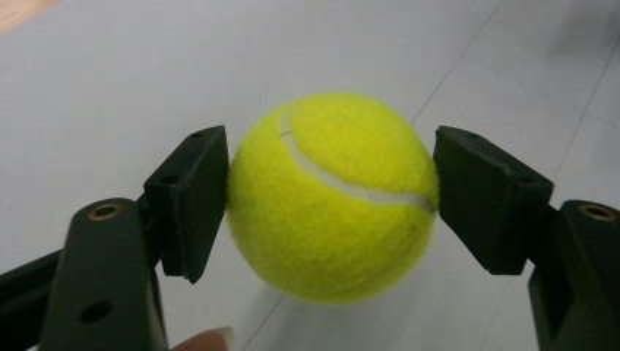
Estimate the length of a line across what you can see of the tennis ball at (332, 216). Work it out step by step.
Actual size ~ 5.4 cm
Edge pixels: (332, 94), (332, 303)
Size in the image = 303 - 94 = 209 px
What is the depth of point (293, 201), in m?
0.068
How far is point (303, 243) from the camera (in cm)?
7.0
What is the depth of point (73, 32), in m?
0.250
